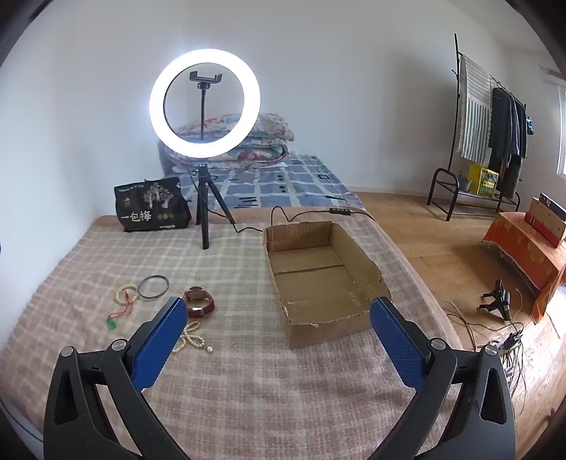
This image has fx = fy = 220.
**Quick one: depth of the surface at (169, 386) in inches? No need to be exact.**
9

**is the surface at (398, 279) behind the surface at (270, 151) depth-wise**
no

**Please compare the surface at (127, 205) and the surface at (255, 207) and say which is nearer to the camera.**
surface at (127, 205)

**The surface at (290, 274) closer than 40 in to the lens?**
yes

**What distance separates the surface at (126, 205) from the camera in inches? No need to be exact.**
21

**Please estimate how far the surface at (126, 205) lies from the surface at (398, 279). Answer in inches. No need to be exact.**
29

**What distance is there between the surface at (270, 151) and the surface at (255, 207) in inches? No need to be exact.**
25

